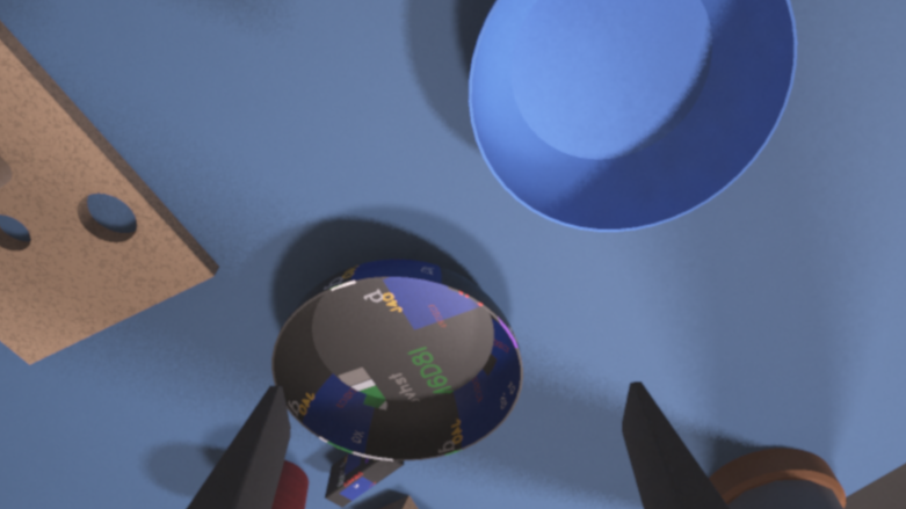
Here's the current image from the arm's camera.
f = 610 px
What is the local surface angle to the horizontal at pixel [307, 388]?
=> 67 degrees
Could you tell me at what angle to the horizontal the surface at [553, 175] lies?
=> 52 degrees
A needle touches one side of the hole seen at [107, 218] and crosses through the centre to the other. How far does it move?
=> 2.7 cm
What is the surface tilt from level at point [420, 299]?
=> 0 degrees
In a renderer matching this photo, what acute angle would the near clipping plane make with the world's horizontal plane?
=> 33 degrees
